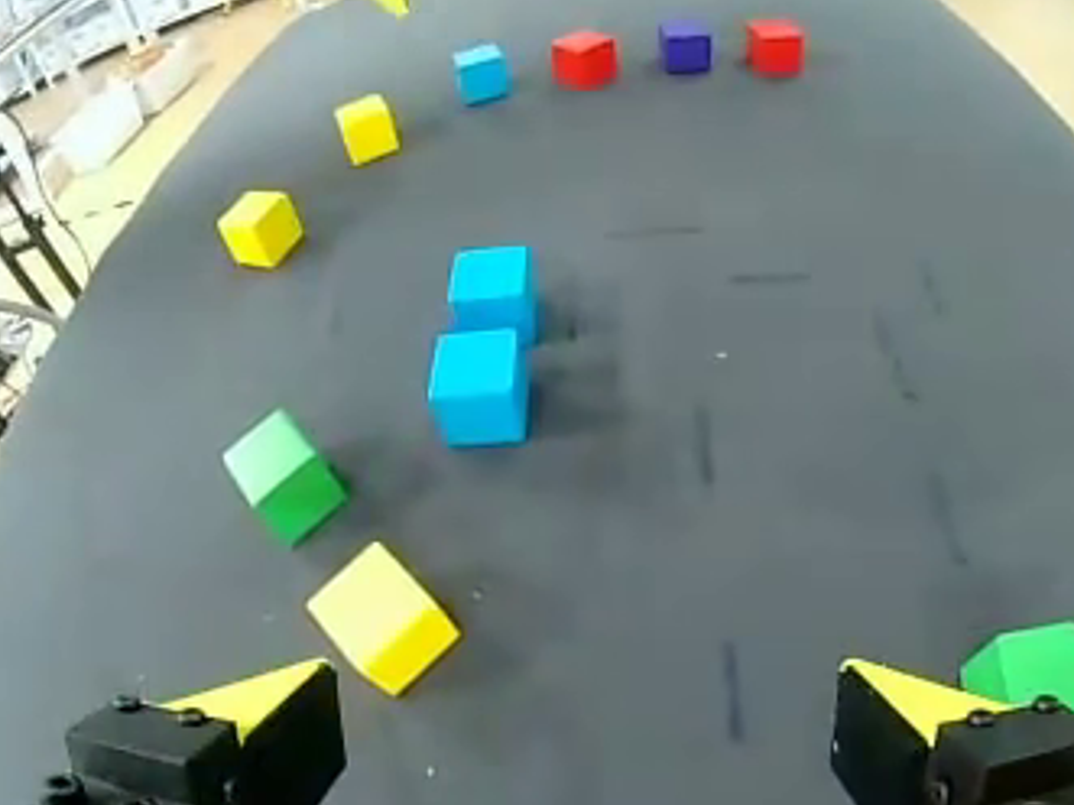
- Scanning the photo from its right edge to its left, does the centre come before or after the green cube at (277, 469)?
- before
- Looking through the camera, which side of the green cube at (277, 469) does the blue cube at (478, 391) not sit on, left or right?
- left
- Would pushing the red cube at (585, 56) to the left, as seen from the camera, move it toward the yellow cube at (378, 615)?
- yes
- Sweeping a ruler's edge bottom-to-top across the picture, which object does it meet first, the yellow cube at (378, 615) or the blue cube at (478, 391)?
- the yellow cube
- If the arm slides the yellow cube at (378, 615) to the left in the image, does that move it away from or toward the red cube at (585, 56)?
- away from
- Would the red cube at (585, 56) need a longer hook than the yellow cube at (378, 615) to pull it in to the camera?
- yes
